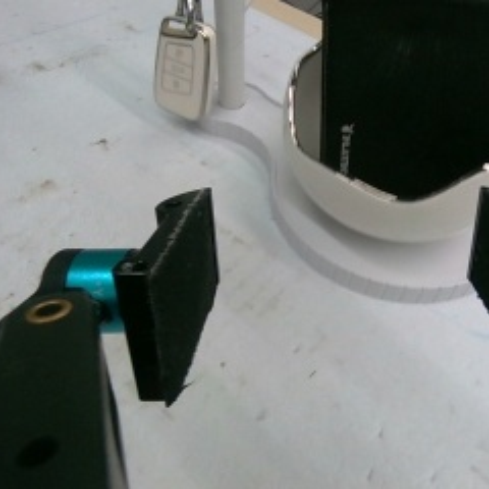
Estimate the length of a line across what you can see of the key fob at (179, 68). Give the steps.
Physical size ≈ 4.0 cm
Endpoints: (155, 68), (214, 68)
Size in the image = 214 - 155 = 59 px
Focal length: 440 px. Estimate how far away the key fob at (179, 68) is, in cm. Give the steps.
Depth = focal length × physical size / size in the image = 440 × 4.0 / 59 = 29.8 cm
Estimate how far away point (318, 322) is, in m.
0.237
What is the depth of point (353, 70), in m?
0.216
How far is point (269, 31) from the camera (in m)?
0.446
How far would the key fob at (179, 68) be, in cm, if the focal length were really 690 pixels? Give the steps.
Depth = focal length × physical size / size in the image = 690 × 4.0 / 59 = 46.8 cm
